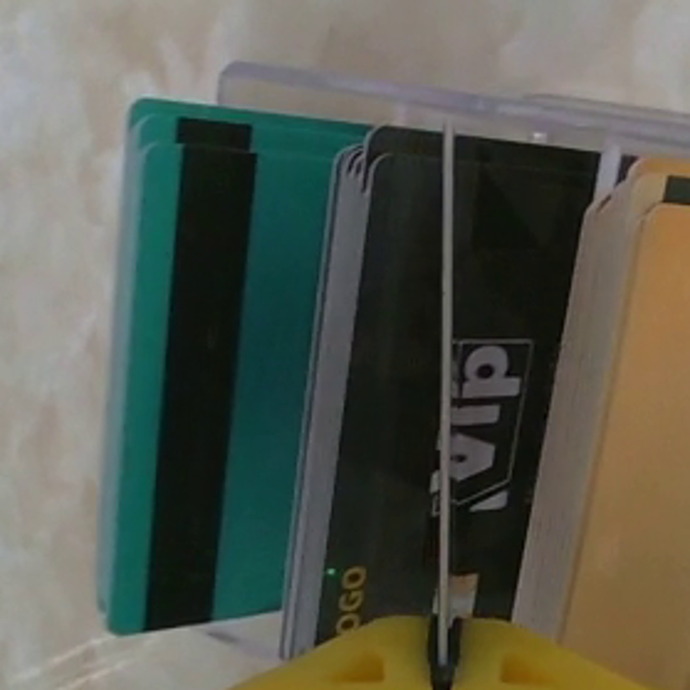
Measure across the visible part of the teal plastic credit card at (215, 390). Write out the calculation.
Actual span ≈ 9.0 cm
Edges: (187, 625), (249, 112)
Apparent span = √((249 - 187)² + (625 - 112)²) = 517 px
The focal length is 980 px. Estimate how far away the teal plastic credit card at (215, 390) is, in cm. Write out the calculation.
Depth = focal length · actual span / apparent span = 980 · 9.0 / 517 = 17.1 cm
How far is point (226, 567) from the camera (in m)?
0.173
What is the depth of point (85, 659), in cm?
31.7
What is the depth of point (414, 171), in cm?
14.1
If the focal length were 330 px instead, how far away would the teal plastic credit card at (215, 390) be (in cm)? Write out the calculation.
Depth = focal length · actual span / apparent span = 330 · 9.0 / 517 = 5.7 cm
